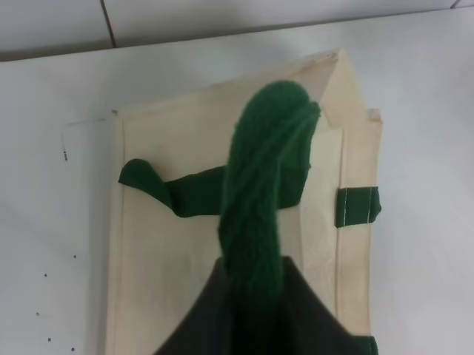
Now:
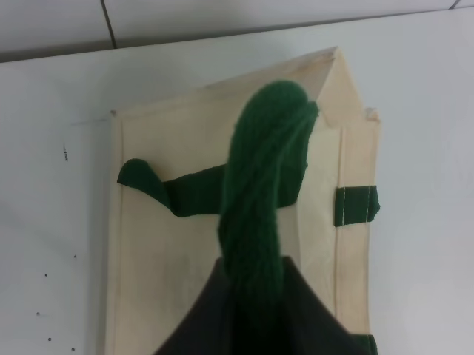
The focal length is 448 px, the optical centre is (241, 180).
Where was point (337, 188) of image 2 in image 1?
[338, 189]
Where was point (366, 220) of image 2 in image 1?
[367, 221]
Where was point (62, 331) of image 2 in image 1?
[62, 331]
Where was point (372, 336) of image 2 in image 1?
[372, 338]
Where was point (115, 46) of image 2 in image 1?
[115, 45]
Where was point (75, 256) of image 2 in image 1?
[74, 256]
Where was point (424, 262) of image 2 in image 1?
[425, 262]
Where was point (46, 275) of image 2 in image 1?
[45, 275]
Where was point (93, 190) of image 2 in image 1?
[93, 190]
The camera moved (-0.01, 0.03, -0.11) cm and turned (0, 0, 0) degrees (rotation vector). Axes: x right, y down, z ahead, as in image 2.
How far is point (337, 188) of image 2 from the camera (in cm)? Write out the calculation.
In image 1: (338, 189)
Lens distortion: small
Corrected for the turn = (338, 189) rotated by (0, 0, 0) degrees = (338, 189)
Parallax in x = 338 - 337 = 1 px, too small to triangulate
Depth by eye ~ 45.6 cm
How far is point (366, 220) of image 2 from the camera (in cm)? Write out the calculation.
In image 1: (367, 221)
Lens distortion: small
Corrected for the turn = (367, 221) rotated by (0, 0, 0) degrees = (367, 221)
Parallax in x = 367 - 366 = 1 px, too small to triangulate
Depth by eye ~ 46.7 cm
